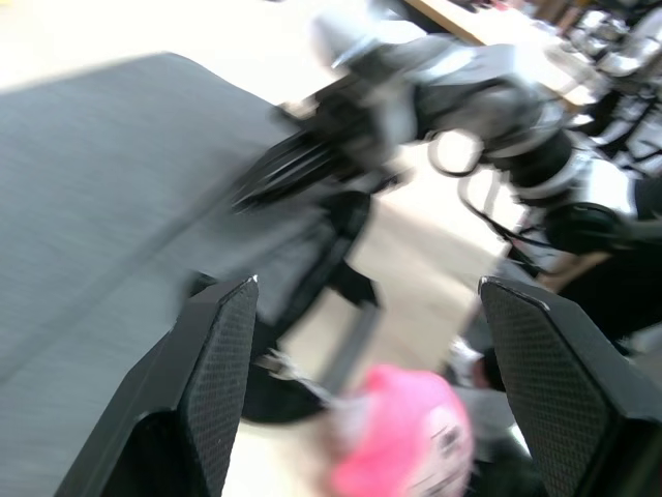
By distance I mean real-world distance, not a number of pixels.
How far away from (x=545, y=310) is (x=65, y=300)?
0.747 feet

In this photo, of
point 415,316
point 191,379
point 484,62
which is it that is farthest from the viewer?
point 415,316

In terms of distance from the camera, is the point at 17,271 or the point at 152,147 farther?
the point at 152,147

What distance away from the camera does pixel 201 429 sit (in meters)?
0.063

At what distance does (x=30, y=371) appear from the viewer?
0.186 meters

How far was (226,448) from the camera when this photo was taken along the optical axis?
0.074 metres

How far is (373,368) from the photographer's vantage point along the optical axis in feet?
0.982

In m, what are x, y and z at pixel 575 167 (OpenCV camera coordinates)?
(0.196, -0.065, 0.325)

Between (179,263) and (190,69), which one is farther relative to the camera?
(190,69)

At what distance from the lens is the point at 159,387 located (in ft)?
0.197

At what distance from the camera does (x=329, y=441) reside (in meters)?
0.247

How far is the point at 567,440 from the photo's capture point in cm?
6.5

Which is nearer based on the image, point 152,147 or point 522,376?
point 522,376

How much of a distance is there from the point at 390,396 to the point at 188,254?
0.151 meters

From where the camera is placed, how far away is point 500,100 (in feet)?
0.918

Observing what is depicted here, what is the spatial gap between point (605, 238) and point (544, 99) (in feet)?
0.446

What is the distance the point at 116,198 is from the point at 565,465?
280 millimetres

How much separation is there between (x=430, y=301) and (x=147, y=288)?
241mm

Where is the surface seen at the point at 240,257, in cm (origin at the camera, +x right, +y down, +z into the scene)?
(-6.1, 0.6, 27.1)

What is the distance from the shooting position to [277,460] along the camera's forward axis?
231 millimetres

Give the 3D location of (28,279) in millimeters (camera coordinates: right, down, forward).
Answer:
(-162, 16, 214)

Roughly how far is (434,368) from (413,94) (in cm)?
20.5

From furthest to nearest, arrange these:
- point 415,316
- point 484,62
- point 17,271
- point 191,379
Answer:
point 415,316 > point 484,62 > point 17,271 > point 191,379
